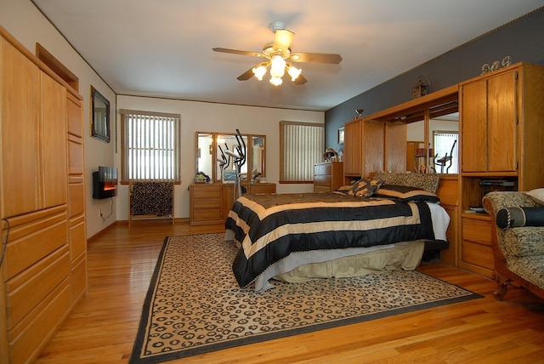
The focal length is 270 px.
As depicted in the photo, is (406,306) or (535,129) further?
(535,129)

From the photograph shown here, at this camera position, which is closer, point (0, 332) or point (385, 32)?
point (0, 332)

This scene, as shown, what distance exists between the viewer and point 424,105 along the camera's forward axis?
3697 mm

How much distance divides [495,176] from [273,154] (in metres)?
4.46

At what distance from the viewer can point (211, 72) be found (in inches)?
171

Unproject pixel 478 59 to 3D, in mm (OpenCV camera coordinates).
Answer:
(2434, -1444, 3225)

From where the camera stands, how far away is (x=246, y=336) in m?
1.70

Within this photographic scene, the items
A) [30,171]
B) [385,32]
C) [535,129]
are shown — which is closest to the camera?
[30,171]

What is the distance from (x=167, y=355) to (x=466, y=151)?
3252mm

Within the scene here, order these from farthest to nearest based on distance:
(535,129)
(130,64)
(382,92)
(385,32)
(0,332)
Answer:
(382,92) > (130,64) > (385,32) > (535,129) > (0,332)

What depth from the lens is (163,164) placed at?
5.80 m

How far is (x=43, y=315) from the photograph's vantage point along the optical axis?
154cm

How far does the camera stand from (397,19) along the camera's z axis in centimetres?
285

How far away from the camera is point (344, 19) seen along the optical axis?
283cm

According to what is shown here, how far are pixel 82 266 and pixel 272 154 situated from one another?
4798mm

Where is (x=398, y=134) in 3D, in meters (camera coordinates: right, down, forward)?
(2.06, -0.77, 4.47)

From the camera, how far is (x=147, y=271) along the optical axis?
2.85 m

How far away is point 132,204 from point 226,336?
435cm

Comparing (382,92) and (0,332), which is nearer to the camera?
(0,332)

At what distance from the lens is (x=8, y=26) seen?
224 cm

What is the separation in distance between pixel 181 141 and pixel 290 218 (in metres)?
4.22

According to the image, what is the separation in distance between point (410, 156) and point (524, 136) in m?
1.71

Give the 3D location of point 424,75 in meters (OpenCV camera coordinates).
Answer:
(2.20, -1.54, 3.95)
